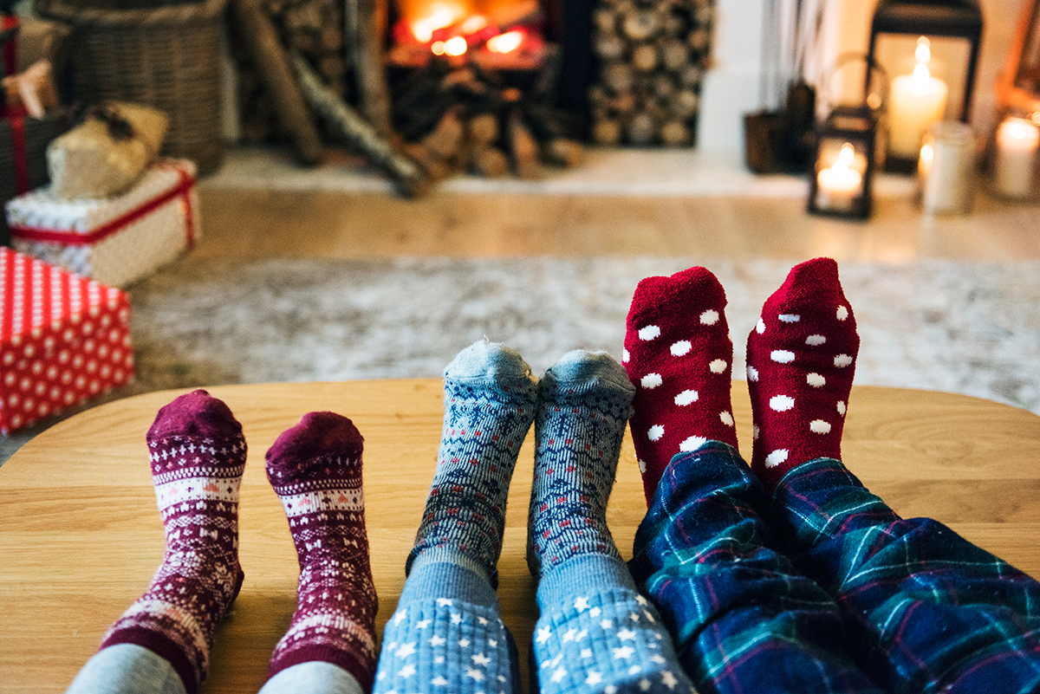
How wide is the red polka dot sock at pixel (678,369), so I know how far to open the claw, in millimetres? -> 102 millimetres.
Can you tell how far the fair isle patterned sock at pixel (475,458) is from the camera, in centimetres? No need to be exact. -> 135 centimetres.
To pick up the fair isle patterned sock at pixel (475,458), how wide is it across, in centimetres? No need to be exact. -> 7 centimetres.
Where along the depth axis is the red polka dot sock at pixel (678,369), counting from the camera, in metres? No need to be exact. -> 1.43 metres.
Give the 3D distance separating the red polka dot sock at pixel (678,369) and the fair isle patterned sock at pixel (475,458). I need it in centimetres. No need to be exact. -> 22 centimetres.
